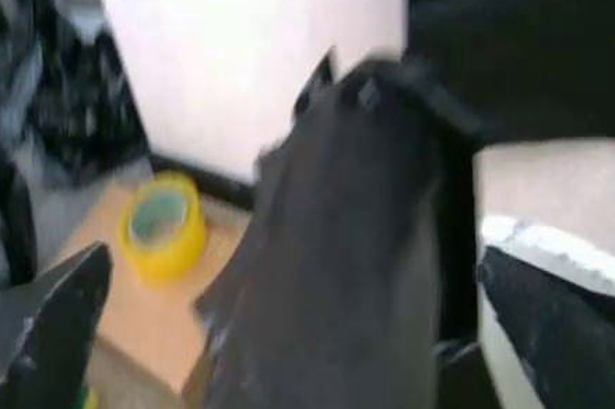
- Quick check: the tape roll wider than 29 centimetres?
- No
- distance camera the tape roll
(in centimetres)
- Roughly 59.9 centimetres
